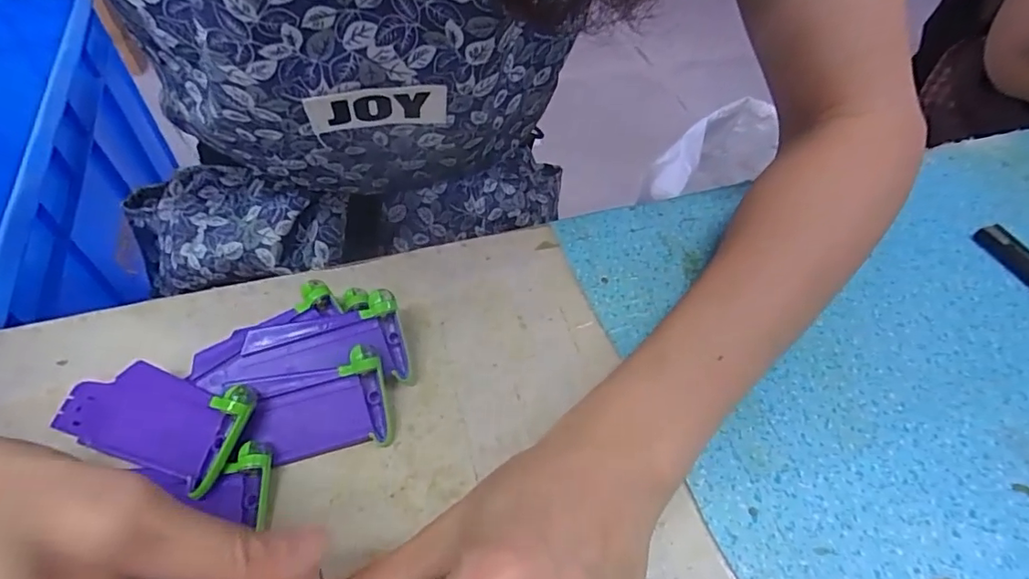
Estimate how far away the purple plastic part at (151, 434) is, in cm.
23.2
